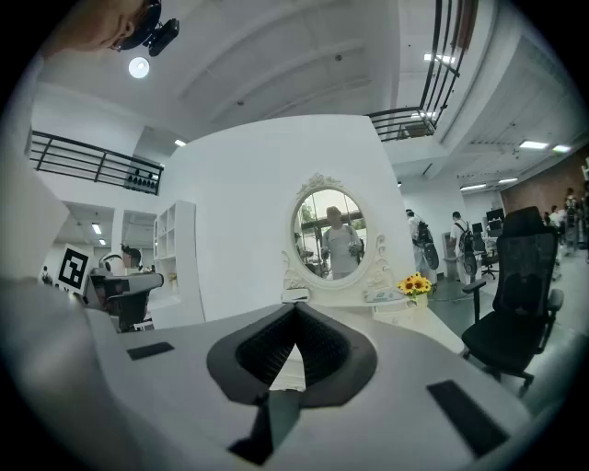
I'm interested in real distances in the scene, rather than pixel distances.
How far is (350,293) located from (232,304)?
1008mm

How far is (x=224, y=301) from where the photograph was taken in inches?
46.25

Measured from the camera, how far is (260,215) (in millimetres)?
1033

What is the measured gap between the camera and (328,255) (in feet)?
2.737

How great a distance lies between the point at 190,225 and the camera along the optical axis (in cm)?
144.3

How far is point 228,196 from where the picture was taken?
4.026 ft

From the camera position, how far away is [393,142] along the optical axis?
2010 millimetres

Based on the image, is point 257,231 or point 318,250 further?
point 257,231

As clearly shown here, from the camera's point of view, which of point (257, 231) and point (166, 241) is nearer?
point (257, 231)

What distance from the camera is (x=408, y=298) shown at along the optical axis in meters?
0.509

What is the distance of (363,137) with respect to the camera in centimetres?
78.2

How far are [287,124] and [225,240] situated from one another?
3.858ft

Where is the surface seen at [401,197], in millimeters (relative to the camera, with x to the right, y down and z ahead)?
(627, -224, 691)

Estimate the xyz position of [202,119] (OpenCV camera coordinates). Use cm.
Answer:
(-292.0, -367.1, 314.6)

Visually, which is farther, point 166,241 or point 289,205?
point 166,241

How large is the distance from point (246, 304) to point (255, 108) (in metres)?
4.710

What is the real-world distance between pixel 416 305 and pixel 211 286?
164.5cm

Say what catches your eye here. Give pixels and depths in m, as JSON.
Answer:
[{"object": "vanity", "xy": [405, 317], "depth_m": 0.434}]
